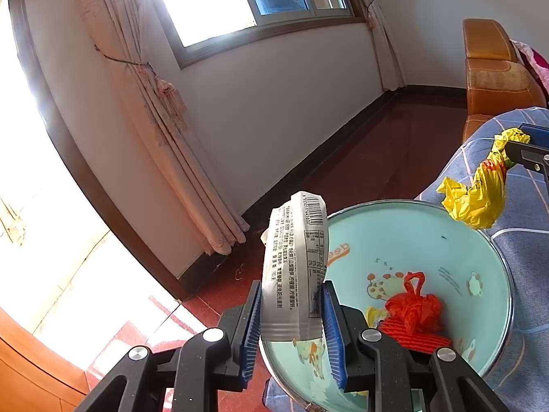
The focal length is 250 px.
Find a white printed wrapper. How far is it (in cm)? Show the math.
Position in the image: (293, 267)
Edge pixels: (262, 269), (326, 272)
Size in pixels = √((326 − 262)² + (272 − 269)²) = 64 px
Real size ≈ 3.1 cm
Distance from the camera = focal length × real size / size in pixels = 250 × 3.1 / 64 = 12.1 cm
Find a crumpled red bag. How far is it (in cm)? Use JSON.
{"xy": [413, 311], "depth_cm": 28.3}
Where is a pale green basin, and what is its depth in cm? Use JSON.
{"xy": [491, 252], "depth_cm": 17.1}
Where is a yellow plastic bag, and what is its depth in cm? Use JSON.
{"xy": [476, 199], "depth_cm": 14.6}
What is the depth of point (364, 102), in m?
1.904
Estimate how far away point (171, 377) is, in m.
0.062
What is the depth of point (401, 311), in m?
0.311
